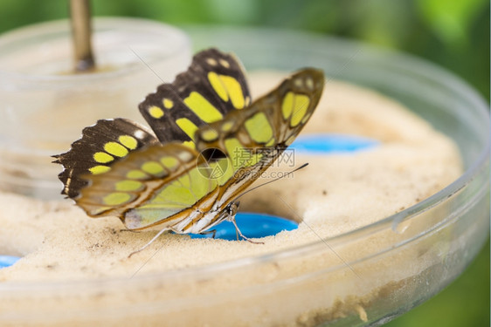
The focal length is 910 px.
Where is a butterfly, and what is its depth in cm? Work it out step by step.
Pixel: (187, 148)
Endpoints: (72, 198), (323, 83)
Span in pixels = √((323 − 72)² + (198 − 83)²) = 276 px
Physical span ≈ 6.7 cm
Distance = focal length × physical span / span in pixels = 910 × 6.7 / 276 = 22.1 cm
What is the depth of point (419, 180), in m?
0.257
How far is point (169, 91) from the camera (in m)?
0.241
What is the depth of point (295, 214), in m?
0.246
